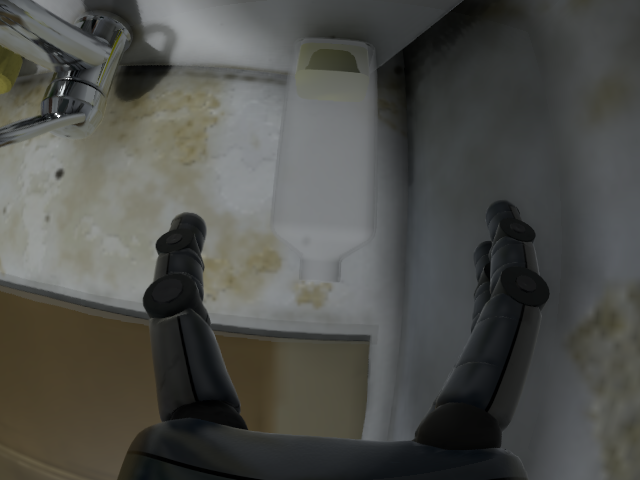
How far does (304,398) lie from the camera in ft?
0.75

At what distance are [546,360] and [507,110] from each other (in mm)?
140

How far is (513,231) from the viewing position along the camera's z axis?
3.34 inches

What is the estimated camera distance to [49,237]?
0.625 ft

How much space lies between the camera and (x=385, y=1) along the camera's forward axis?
15.0 cm

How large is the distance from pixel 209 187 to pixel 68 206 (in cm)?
12.9

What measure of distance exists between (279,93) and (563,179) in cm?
22.5

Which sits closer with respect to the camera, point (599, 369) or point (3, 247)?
point (599, 369)

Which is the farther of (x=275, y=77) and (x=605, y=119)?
(x=275, y=77)

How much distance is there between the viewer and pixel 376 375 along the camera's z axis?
25.1cm

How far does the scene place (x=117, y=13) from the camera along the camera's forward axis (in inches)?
5.66

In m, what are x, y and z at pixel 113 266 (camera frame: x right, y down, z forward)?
(-0.163, 0.021, 0.205)

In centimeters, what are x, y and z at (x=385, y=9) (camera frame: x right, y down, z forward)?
(4.2, -14.9, 15.7)

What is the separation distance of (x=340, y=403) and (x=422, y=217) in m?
0.17

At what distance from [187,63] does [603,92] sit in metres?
0.29

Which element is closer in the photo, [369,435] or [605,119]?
[605,119]

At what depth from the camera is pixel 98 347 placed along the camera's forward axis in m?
0.19

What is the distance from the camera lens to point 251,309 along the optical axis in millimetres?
230

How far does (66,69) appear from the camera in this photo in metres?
0.13

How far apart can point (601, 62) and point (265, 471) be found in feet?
0.59

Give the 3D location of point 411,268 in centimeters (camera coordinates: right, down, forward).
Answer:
(7.8, 2.4, 25.3)
